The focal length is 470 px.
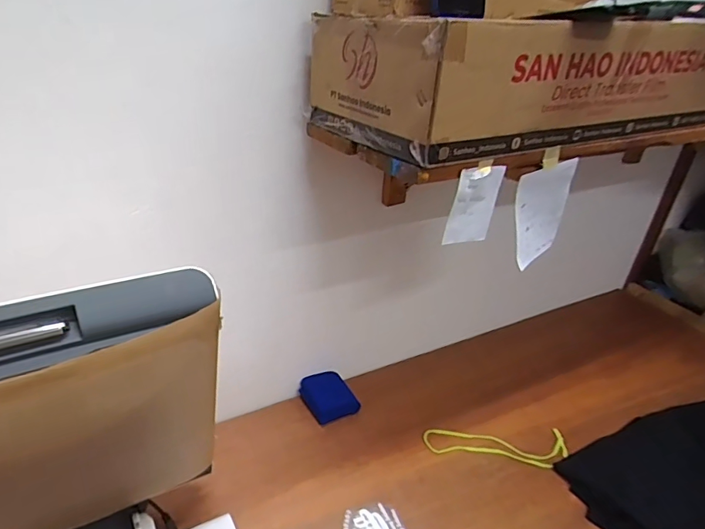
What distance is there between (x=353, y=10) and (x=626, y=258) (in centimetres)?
133.6

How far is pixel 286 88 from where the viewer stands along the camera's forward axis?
75.3 cm

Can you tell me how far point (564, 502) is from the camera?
969 millimetres

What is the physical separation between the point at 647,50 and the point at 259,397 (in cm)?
91.4

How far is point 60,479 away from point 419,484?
650 millimetres

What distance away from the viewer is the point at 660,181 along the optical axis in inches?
57.53

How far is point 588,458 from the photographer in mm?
1074

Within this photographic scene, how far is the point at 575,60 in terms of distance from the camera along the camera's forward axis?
2.043ft

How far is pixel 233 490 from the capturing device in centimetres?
89.7

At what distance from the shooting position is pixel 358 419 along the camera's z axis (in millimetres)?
1076

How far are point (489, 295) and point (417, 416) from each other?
367 millimetres

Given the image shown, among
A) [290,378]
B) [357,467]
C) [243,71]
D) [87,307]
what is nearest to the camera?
[87,307]

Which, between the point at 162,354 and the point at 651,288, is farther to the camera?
the point at 651,288

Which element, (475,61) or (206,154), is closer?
(475,61)

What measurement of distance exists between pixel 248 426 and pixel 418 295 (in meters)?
0.519

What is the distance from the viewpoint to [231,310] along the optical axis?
0.947 metres

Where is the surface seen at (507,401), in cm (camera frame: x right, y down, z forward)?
(38.2, 34.4, 122.7)

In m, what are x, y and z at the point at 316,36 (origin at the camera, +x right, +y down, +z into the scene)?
(-0.055, -0.334, 0.697)

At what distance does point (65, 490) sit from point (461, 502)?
704 millimetres

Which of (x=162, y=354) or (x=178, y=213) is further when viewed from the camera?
(x=178, y=213)

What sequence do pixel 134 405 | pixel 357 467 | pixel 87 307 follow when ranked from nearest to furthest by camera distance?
pixel 87 307
pixel 134 405
pixel 357 467

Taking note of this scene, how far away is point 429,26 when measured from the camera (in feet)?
1.678

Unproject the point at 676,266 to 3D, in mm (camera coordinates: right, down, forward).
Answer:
(1011, 8, 1620)
